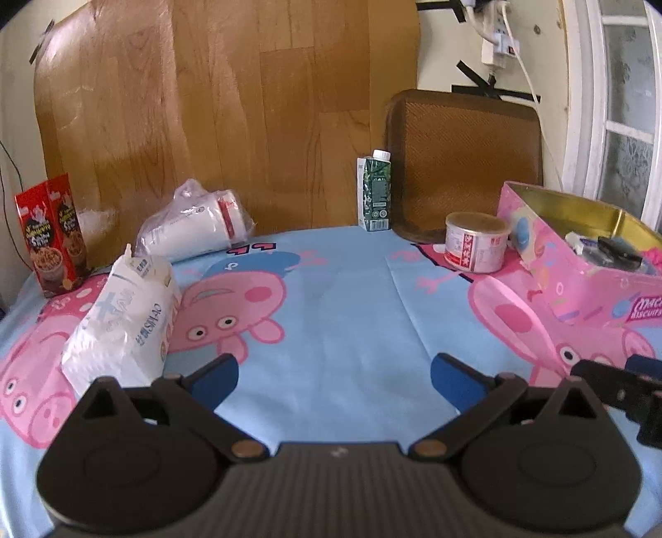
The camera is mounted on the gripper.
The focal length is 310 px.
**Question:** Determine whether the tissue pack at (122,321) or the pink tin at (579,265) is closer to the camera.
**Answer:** The tissue pack.

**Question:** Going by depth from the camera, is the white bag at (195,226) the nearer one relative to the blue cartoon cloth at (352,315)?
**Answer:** No.

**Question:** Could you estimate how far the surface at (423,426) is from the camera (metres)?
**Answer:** 0.179 m.

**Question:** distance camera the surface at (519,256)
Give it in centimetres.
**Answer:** 35.9 cm.

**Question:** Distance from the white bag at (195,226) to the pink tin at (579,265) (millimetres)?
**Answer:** 473 mm.

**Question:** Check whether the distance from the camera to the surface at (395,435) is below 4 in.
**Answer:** No.

